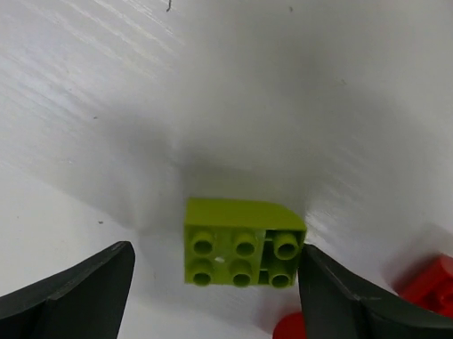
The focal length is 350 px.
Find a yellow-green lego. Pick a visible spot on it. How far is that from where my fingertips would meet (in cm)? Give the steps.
Where the fingertips would meet: pixel (209, 252), depth ≈ 14.9 cm
Yellow-green lego: pixel (242, 243), depth ≈ 13.7 cm
Ahead = object depth - fingertip depth = 13.7 - 14.9 = -1.2 cm
Right of the fingertips ≈ 1.4 cm
Down from the fingertips ≈ -0.5 cm
Total distance = sqrt(ahead^2 + right^2 + down^2) = sqrt((-1.2)^2 + 1.4^2 + (-0.5)^2) = 1.9 cm
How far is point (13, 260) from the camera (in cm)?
17.0
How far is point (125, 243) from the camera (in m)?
0.14
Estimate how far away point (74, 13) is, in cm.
11.1
